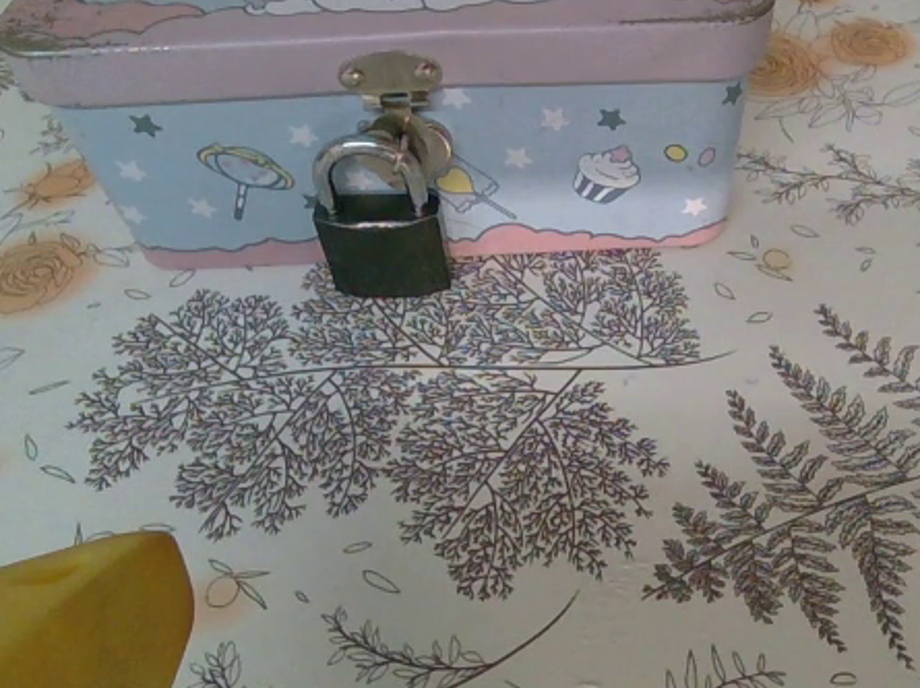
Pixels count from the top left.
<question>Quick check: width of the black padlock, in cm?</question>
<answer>3.1 cm</answer>
